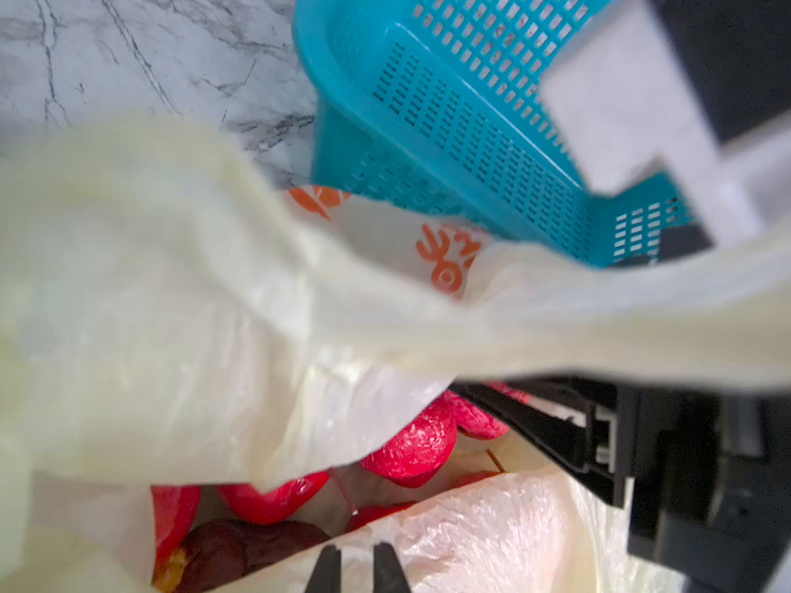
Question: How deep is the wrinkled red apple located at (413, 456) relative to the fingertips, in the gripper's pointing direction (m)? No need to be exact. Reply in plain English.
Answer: In the pointing direction, the distance still to close between the jaws and the wrinkled red apple located at (413, 456) is 0.08m.

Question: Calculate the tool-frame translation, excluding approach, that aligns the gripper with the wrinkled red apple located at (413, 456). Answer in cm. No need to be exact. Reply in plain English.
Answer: The in-plane displacement from the gripper axis to the wrinkled red apple located at (413, 456) amounts to 3cm to the right and 4cm down.

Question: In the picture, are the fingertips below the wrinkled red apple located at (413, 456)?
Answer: Yes.

